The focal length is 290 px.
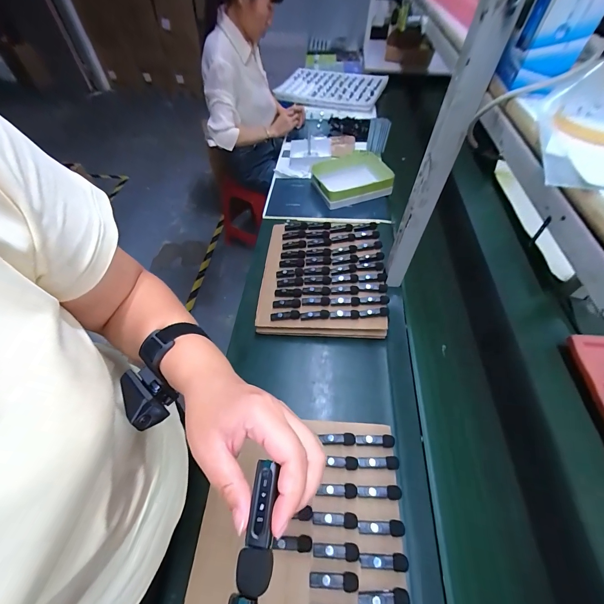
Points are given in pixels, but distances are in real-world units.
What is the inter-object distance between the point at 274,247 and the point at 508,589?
0.773 meters

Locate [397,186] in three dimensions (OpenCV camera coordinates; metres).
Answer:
(0.338, -0.405, 1.024)

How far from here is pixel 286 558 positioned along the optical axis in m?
0.408

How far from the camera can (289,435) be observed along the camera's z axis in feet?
0.624

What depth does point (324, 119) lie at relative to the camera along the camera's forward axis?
133.1cm

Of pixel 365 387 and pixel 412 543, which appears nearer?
pixel 412 543

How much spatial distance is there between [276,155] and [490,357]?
127.2 cm

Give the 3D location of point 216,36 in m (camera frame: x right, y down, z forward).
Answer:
(-0.319, -0.989, 1.084)

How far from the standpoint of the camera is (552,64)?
1.049 ft

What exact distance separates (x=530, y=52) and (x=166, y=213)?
7.056ft

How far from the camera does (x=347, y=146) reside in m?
1.185

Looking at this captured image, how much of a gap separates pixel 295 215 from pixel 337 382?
57.6 centimetres

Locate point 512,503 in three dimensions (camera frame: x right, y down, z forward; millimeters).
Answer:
(334, 318, 460)

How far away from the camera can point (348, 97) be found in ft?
4.623

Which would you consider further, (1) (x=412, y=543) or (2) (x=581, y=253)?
(1) (x=412, y=543)

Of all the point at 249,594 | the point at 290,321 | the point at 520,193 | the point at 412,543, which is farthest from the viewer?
the point at 520,193

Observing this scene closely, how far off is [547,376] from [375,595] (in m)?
0.687

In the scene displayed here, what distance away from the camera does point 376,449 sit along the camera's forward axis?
0.486m

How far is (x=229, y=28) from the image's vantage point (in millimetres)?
1039

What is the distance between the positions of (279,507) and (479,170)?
3.798 feet

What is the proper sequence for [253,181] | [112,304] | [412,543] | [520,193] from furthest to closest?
[253,181] > [520,193] > [412,543] > [112,304]

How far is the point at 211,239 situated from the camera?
1.912 metres
